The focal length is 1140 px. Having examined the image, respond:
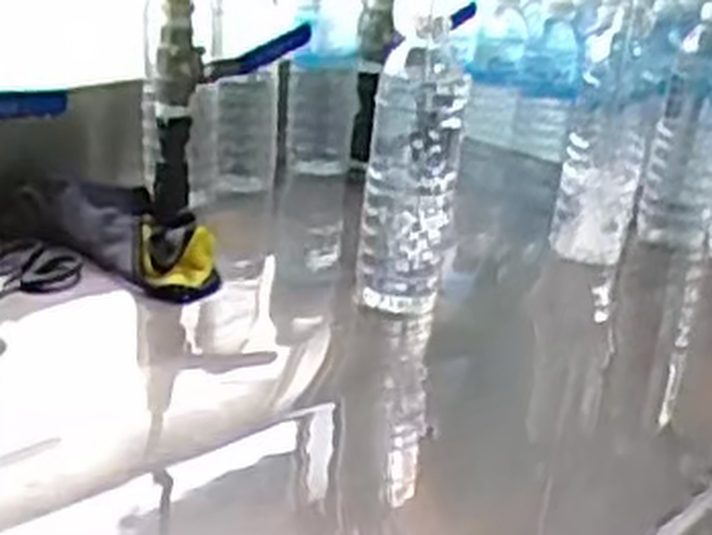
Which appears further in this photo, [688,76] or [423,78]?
[688,76]

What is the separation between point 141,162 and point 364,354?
0.306 meters

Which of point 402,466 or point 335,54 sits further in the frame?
point 335,54

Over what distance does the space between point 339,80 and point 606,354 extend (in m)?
0.351

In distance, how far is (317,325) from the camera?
3.414 ft

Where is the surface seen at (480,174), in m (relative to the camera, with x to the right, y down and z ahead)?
(0.130, -0.097, 1.197)

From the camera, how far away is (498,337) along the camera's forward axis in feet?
3.057

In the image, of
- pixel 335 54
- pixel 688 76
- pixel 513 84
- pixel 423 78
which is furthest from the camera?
pixel 513 84

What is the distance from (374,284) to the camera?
0.814 metres

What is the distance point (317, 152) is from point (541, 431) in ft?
1.153

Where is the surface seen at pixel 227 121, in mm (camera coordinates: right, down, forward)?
(-110, -124, 978)

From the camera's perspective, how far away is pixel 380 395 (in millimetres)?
839

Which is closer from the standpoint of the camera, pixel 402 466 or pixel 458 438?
pixel 402 466

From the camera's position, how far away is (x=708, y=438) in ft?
3.541

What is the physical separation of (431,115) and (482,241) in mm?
462

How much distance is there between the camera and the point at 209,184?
995 millimetres

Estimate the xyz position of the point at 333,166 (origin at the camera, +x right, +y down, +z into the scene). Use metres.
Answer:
(-0.022, -0.097, 1.105)

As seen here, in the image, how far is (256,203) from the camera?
1.043 m

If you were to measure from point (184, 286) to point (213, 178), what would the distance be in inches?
8.33

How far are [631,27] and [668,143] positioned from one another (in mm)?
119

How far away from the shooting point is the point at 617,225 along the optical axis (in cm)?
93.2

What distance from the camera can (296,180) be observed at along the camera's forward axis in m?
1.077

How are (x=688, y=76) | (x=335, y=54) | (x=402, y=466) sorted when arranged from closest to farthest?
(x=402, y=466) → (x=688, y=76) → (x=335, y=54)
